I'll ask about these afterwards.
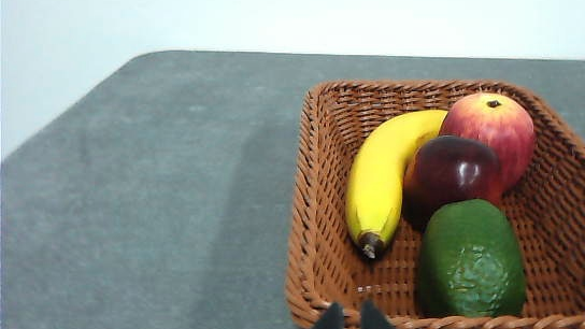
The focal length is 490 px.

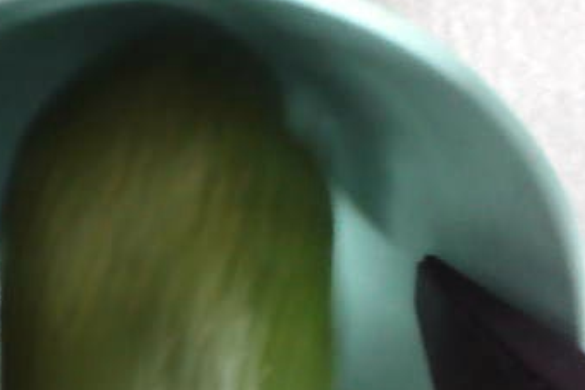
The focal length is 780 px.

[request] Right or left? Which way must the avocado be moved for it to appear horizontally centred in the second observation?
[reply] right
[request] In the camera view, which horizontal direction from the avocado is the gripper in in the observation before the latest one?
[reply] left
